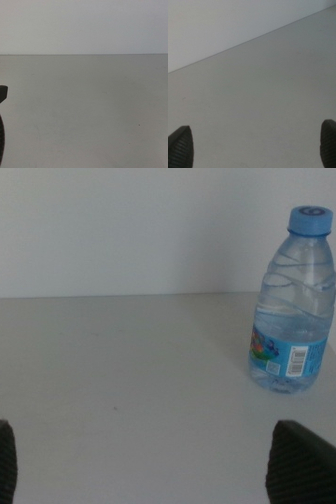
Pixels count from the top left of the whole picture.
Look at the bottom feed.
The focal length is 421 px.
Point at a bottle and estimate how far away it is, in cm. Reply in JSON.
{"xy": [294, 308], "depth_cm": 35.5}
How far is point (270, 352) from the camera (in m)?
0.382
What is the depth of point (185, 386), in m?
0.422
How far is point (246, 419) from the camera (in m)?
0.382
